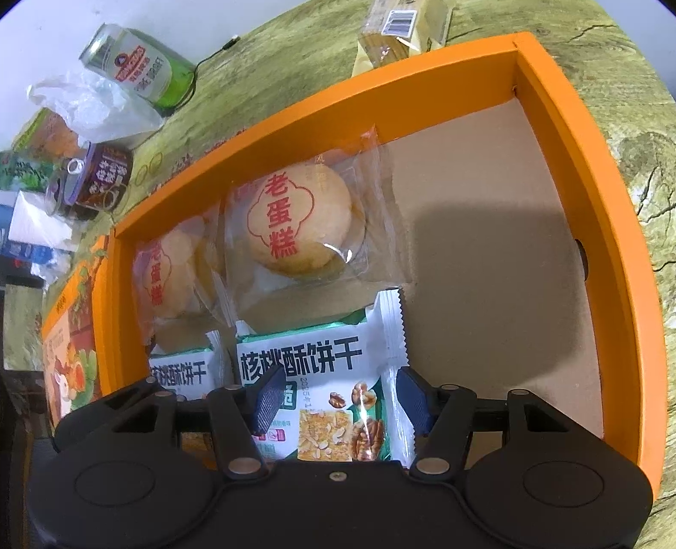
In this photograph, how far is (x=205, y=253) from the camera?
224 mm

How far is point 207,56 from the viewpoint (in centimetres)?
33.3

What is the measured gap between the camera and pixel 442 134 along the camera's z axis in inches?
7.22

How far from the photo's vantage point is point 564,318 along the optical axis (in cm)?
14.2

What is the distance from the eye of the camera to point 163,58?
283 millimetres

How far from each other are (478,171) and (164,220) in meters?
0.243

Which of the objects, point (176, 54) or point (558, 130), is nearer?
point (558, 130)

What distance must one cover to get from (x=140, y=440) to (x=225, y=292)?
17.0 centimetres

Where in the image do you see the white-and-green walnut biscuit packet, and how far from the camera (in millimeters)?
[321, 398], 149 millimeters

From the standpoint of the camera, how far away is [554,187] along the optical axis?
0.151 m

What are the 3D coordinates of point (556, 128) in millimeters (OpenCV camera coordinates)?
(106, -74, 118)

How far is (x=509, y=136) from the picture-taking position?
16.4 cm

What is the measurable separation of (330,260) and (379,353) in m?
0.059

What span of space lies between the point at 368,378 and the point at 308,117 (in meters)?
0.146

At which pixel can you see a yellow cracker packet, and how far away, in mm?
[399, 29], 159 mm

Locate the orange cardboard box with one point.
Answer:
(613, 234)

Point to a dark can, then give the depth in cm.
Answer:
(96,179), 32.5 cm

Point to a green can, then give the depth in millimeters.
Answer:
(138, 68), 264 millimeters

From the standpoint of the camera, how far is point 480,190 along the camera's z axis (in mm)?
171

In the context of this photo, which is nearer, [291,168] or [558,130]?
[558,130]

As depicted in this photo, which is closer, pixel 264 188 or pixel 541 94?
pixel 541 94

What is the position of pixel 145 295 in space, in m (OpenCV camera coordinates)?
(-0.159, 0.015, 0.231)

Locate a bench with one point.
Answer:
[630, 137]
